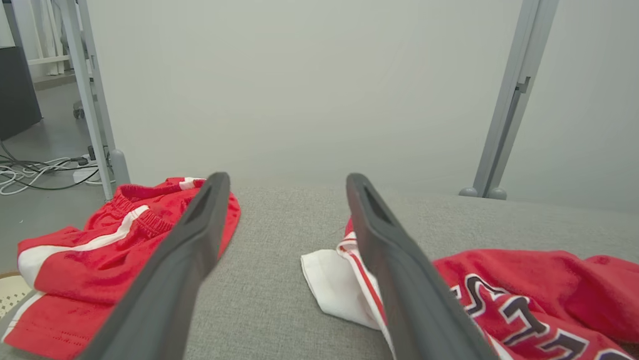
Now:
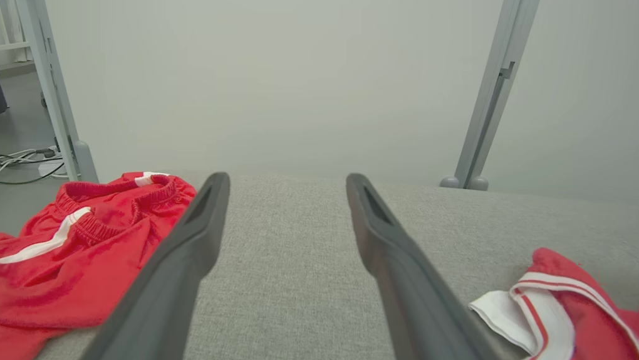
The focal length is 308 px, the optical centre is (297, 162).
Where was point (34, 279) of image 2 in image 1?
[104, 265]
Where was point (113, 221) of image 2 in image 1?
[165, 219]
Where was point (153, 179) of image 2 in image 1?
[195, 183]
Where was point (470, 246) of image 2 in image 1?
[486, 248]
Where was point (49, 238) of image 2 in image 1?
[113, 231]
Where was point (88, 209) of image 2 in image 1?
[146, 206]
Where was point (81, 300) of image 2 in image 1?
hidden
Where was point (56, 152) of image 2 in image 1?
[88, 160]
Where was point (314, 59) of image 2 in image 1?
[336, 74]
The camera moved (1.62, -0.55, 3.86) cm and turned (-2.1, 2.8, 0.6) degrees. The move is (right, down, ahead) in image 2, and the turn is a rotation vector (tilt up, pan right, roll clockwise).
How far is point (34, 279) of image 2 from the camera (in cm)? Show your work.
In image 1: (104, 265)
Lens distortion: too large to triangulate
Depth by eye ≈ 22.9 cm
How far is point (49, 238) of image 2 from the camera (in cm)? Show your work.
In image 1: (113, 231)
Lens distortion: too large to triangulate
Depth by eye ≈ 26.5 cm
